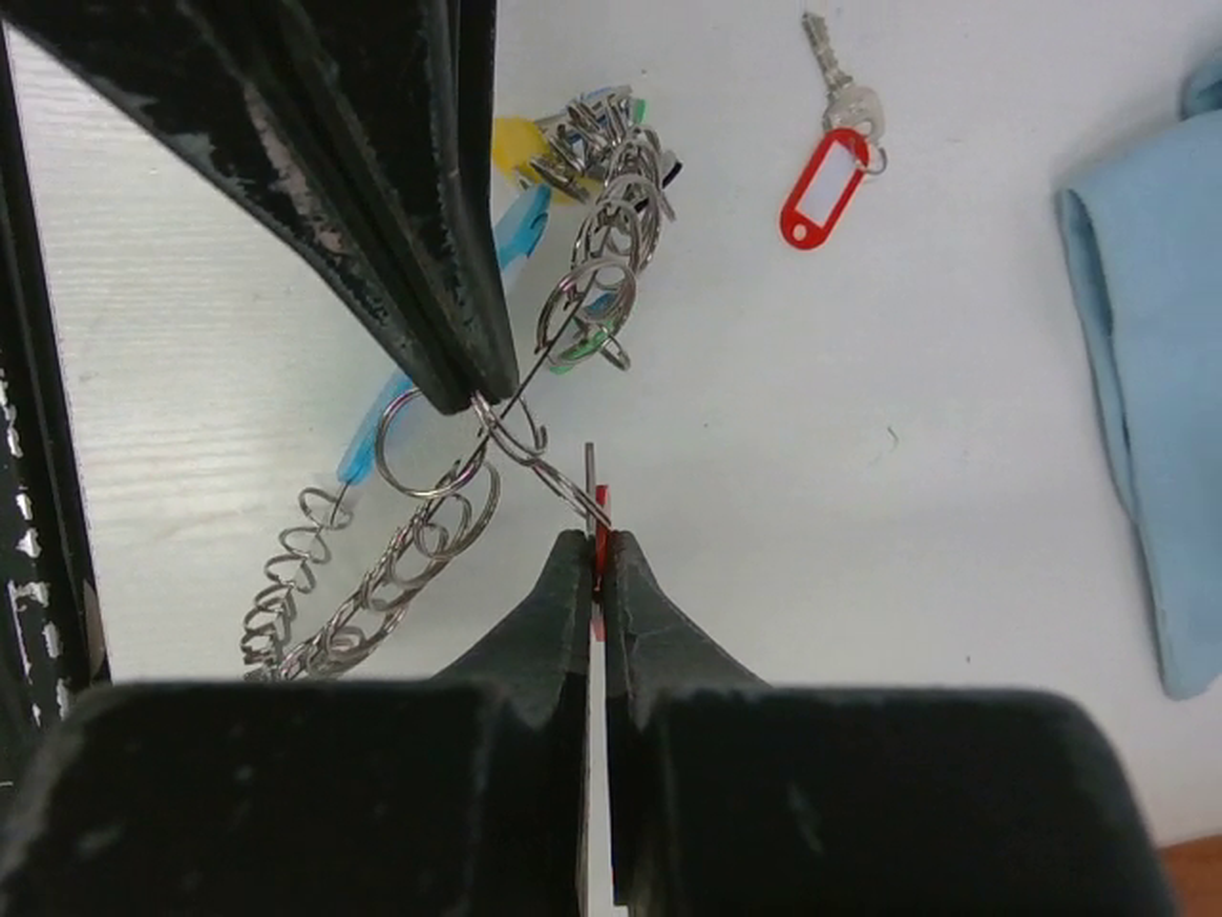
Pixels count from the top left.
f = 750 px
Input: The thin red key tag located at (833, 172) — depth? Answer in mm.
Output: About 285 mm.
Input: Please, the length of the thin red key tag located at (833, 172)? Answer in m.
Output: Looks like 0.049 m.
